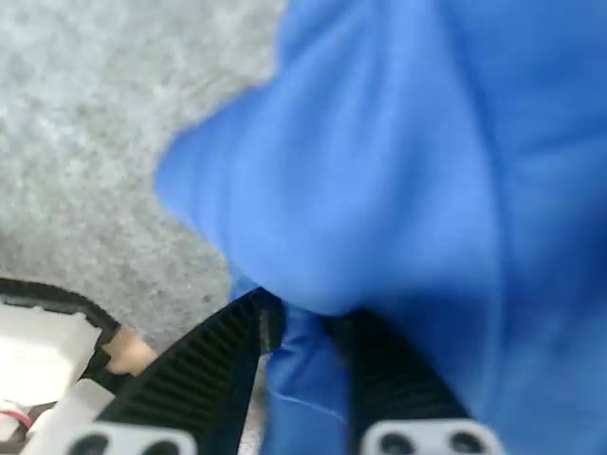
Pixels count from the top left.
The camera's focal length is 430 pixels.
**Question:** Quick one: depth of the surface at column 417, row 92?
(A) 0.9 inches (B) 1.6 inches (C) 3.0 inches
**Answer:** C

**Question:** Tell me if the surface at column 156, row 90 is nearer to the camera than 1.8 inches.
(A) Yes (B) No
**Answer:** B

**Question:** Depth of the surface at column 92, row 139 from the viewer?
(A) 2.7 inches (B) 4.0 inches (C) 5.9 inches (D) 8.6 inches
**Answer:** B

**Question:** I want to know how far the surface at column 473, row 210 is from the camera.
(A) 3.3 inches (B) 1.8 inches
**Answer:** A

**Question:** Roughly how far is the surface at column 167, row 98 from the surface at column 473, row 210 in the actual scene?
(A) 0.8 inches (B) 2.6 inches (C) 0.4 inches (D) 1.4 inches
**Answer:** B

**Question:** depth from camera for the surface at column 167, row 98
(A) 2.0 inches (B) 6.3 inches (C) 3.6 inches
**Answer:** C

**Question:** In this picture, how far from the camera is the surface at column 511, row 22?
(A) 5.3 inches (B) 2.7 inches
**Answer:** B

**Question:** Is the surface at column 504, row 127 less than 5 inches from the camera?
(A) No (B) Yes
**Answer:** B

